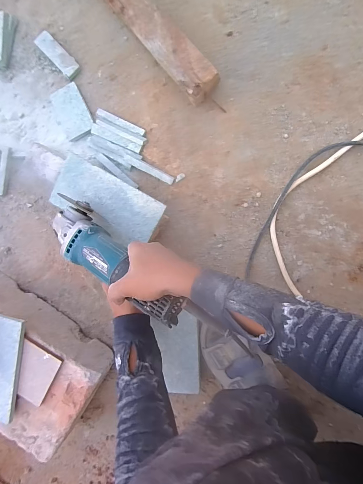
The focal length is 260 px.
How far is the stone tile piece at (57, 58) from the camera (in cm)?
50.7
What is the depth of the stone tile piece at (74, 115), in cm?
51.0
